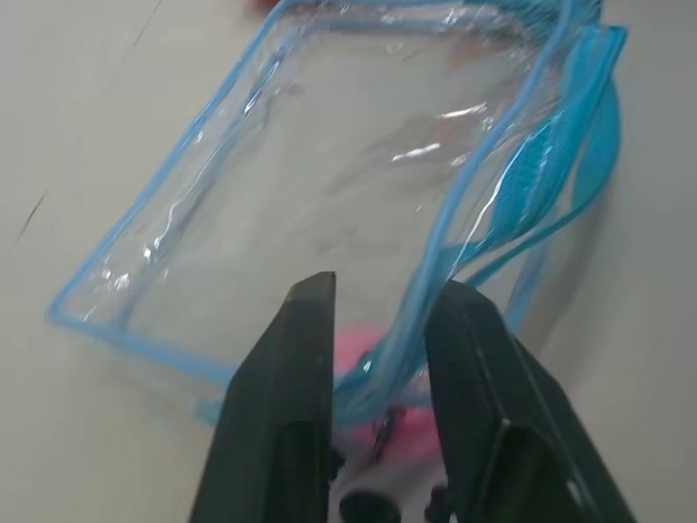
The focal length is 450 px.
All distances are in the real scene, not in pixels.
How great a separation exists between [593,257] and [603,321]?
0.026 m

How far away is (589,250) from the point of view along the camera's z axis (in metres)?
0.167

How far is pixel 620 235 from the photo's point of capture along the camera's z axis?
167mm

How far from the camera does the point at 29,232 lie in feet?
0.887

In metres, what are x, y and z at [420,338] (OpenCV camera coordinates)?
(0.014, 0.015, 0.085)

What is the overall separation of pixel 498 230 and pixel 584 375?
0.078 meters

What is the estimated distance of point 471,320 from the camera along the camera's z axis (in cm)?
7.3

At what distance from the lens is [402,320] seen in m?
0.088

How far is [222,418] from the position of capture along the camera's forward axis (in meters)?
0.063

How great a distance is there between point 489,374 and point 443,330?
0.014 m

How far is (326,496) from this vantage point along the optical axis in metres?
0.069

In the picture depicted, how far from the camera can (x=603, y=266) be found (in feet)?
0.535

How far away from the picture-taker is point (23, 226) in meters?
0.273

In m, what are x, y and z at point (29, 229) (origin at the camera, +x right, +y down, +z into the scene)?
(-0.198, -0.020, 0.272)

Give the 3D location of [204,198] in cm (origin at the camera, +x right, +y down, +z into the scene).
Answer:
(-7.2, -3.2, 22.2)
